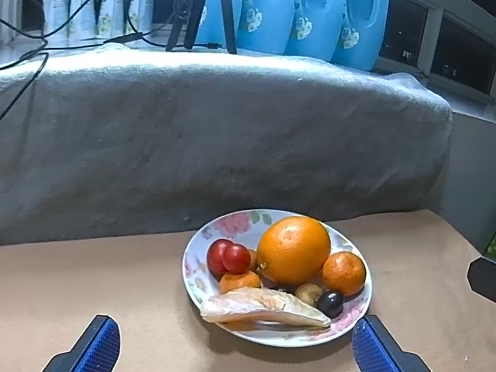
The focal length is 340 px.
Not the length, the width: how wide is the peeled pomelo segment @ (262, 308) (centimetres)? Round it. Approx. 3 cm.
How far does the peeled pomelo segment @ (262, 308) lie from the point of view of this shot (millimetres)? Approx. 250 mm.
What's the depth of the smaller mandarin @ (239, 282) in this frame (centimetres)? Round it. Approx. 29 cm.
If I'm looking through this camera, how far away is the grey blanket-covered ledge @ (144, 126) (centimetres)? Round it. Approx. 30 cm.
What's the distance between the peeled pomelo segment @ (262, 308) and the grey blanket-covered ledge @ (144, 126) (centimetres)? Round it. Approx. 20 cm.
